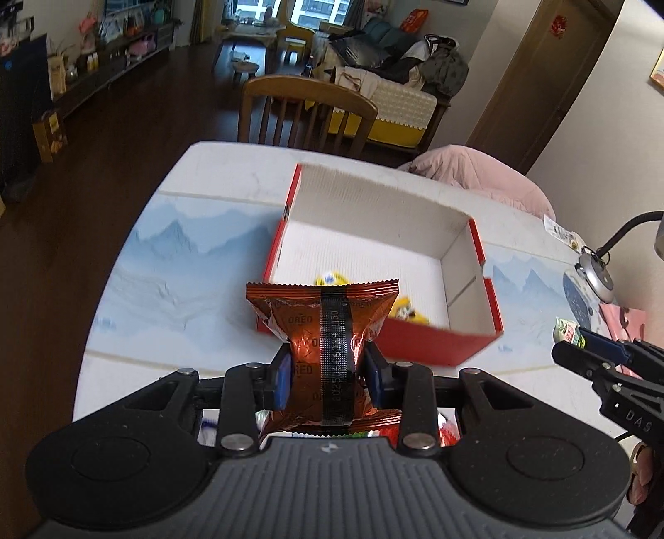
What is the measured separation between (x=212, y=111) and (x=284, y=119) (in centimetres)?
59.4

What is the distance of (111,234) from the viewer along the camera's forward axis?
123.7 centimetres

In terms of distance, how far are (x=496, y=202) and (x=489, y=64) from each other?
168.1 cm

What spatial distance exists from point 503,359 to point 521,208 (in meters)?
0.619

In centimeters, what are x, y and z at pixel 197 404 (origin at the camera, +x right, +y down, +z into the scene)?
(-4.1, 4.0, 8.5)

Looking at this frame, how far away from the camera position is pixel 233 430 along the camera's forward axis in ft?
0.213

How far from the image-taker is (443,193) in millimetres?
675

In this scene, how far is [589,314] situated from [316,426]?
0.818 metres

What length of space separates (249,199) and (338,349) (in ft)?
1.380

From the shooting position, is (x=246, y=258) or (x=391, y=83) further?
(x=391, y=83)

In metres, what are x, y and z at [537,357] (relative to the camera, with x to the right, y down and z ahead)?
(0.378, 0.148, 0.456)

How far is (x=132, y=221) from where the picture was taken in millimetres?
1315

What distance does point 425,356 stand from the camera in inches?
14.70

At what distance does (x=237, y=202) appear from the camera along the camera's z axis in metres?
0.489

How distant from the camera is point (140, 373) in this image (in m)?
0.294

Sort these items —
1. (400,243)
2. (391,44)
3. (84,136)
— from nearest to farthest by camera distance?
(400,243)
(84,136)
(391,44)

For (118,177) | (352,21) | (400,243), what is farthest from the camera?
(352,21)

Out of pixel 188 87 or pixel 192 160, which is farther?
pixel 188 87

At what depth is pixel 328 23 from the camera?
11.246 feet

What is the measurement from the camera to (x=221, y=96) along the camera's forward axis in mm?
2318

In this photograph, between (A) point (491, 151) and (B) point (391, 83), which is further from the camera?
(A) point (491, 151)

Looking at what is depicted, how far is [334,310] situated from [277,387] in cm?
5.7

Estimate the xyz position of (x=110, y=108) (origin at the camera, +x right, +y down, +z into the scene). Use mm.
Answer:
(-1864, -1432, 1870)
